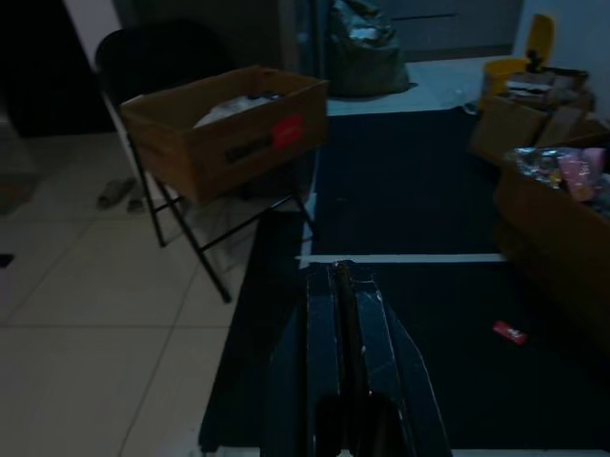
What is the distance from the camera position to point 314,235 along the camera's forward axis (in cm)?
138.1

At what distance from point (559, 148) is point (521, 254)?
305mm

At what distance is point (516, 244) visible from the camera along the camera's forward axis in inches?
44.04

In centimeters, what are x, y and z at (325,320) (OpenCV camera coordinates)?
(0.3, 1.8, 7.7)

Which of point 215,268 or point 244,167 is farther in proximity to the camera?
point 215,268

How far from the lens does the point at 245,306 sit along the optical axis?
3.808 ft

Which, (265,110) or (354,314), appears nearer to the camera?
(354,314)

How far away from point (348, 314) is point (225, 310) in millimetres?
1132

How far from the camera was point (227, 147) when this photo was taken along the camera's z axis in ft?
2.885

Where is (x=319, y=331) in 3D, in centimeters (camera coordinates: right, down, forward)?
(0.2, 2.0, 7.4)

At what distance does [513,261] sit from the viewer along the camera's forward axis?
1155mm

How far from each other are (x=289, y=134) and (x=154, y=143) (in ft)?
1.051

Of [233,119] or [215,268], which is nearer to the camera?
[233,119]

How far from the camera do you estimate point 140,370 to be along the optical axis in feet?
3.376

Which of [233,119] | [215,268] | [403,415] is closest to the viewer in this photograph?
[403,415]

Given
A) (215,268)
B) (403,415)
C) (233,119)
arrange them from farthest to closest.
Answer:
(215,268) → (233,119) → (403,415)

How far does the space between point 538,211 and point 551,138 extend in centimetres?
46.0

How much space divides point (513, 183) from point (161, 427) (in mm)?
1073

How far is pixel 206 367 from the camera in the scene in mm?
1015

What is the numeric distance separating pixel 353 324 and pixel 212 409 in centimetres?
96.5

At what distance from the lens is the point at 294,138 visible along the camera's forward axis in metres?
1.012

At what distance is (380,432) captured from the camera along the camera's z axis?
6.6 cm

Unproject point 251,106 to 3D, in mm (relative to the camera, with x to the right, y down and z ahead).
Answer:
(-151, -318, 1021)
